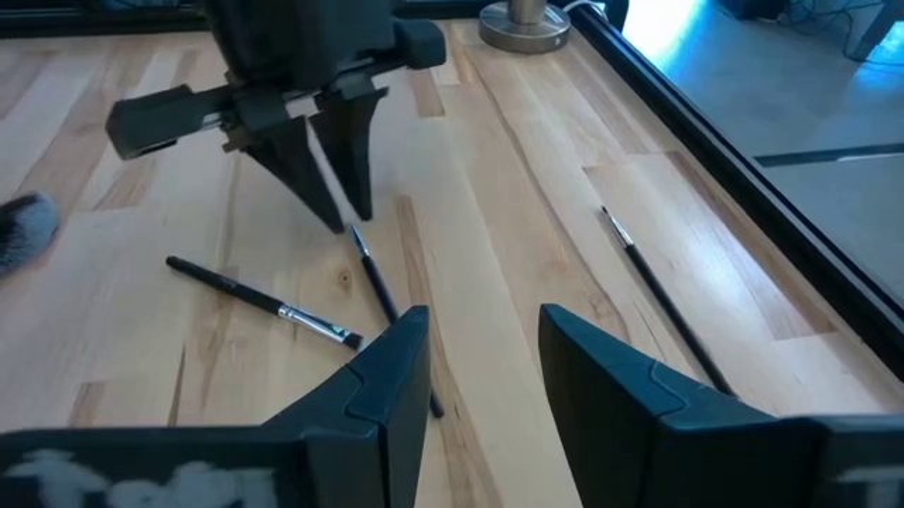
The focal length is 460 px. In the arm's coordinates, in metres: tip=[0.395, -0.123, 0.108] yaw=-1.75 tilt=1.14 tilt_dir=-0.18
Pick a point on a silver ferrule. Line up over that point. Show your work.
Silver ferrule: at (297, 315)
Where the gripper would land: (472, 490)
Offset right in the picture ≈ -0.092 m
Offset up in the picture ≈ 0.085 m
Picture right, in the arm's axes = (cos(yaw), sin(yaw)) = (cos(-1.75), sin(-1.75)) = (-0.178, -0.984)
Picture up, in the arm's axes = (-sin(yaw), cos(yaw)) = (0.984, -0.178)
Move = offset right · picture right + offset up · picture up = -0.092 · (-0.178, -0.984) + 0.085 · (0.984, -0.178) = (0.100, 0.075) m
Goal = tip + move = (0.395, -0.123) + (0.100, 0.075) = (0.495, -0.048) m
Distance to move = √(0.100² + 0.075²) = 0.125 m
Lined up to begin with (within 0.02 m)? 0.125 ≥ 0.02, so no
